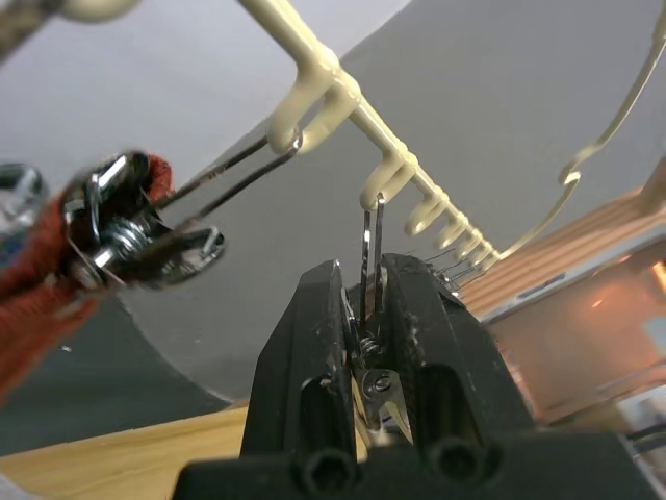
Prompt: At which pixel can you see a grey metal clip, and how far away, in centimeters?
Response: 368,303, 10cm

Prompt: Checking: how far is the spot at 396,461 from the spot at 447,376? I need it in centimeters. No need to be exact. Tell me briefly.
Response: Best guess: 2cm.

